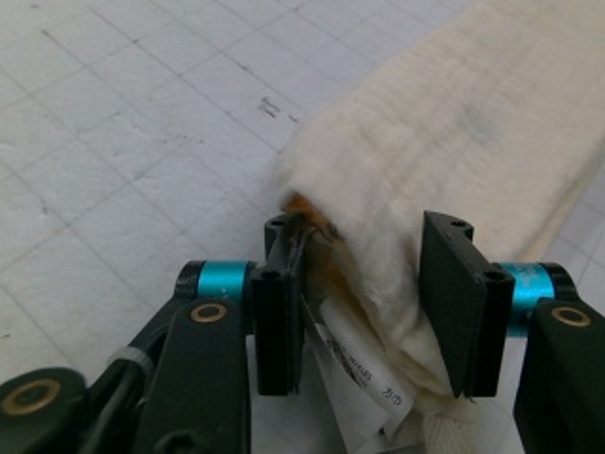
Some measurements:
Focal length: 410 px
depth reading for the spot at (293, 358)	7.4 centimeters
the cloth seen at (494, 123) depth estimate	12.8 centimeters
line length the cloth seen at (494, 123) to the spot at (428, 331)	7.9 centimeters
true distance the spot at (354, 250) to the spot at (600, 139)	10.3 centimeters
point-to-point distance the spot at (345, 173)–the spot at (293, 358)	4.2 centimeters
